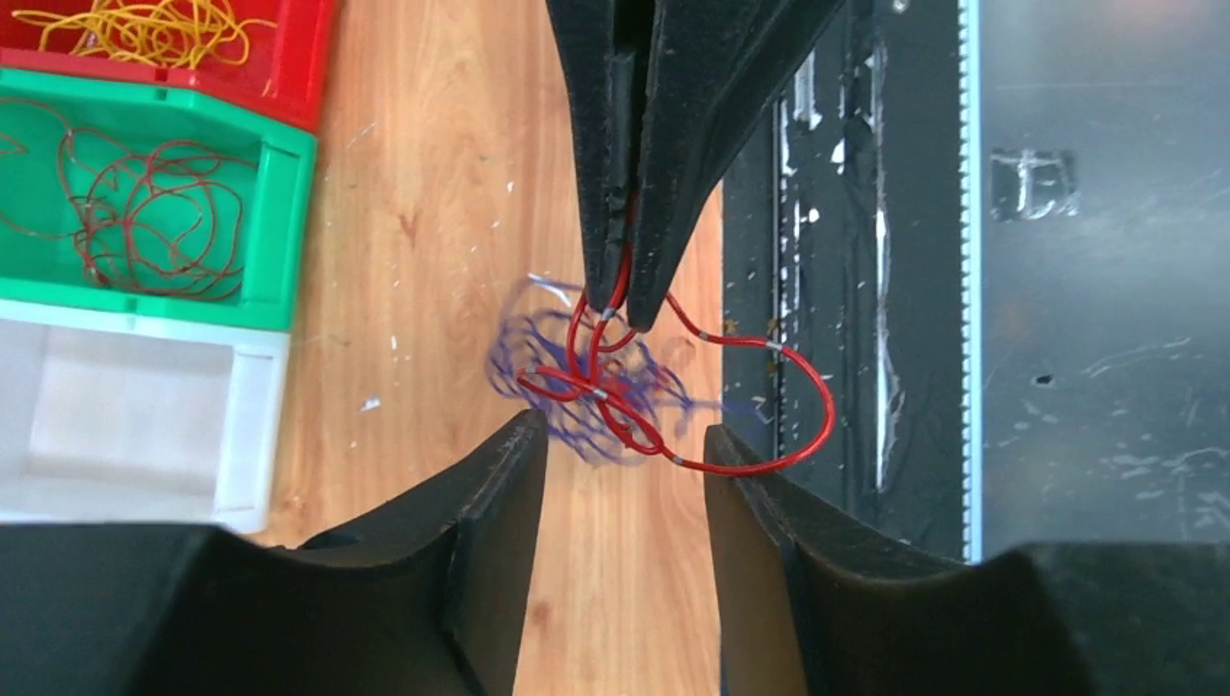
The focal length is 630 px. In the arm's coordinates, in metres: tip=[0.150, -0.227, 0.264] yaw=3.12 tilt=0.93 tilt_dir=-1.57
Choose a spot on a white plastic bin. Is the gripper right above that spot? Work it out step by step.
White plastic bin: at (138, 398)
Spot straight below the gripper: (638, 406)
Offset right in the image: about -0.323 m
Offset up in the image: about -0.001 m
Image right, in the arm's axes = (cos(yaw), sin(yaw)) = (cos(3.12), sin(3.12)) = (-1.000, 0.022)
Image up, in the arm's axes = (-sin(yaw), cos(yaw)) = (-0.022, -1.000)
Move = offset right * image right + offset up * image up = -0.323 * (-1.000, 0.022) + (-0.001) * (-0.022, -1.000) = (0.323, -0.006) m
New position = tip + move = (0.150, -0.227) + (0.323, -0.006) = (0.473, -0.233) m
Distance to move = sqrt(0.323^2 + (-0.006)^2) = 0.323 m
Lined up (within 0.02 m)? 0.323 >= 0.02, so no
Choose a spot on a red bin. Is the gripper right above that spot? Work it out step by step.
Red bin: at (270, 83)
Spot straight below the gripper: (638, 406)
Offset right in the image: about -0.220 m
Offset up in the image: about 0.187 m
Image right, in the arm's axes = (cos(yaw), sin(yaw)) = (cos(3.12), sin(3.12)) = (-1.000, 0.022)
Image up, in the arm's axes = (-sin(yaw), cos(yaw)) = (-0.022, -1.000)
Move = offset right * image right + offset up * image up = -0.220 * (-1.000, 0.022) + 0.187 * (-0.022, -1.000) = (0.216, -0.192) m
New position = tip + move = (0.150, -0.227) + (0.216, -0.192) = (0.366, -0.419) m
Distance to move = sqrt(0.216^2 + (-0.192)^2) = 0.289 m
Lined up (within 0.02 m)? 0.289 >= 0.02, so no
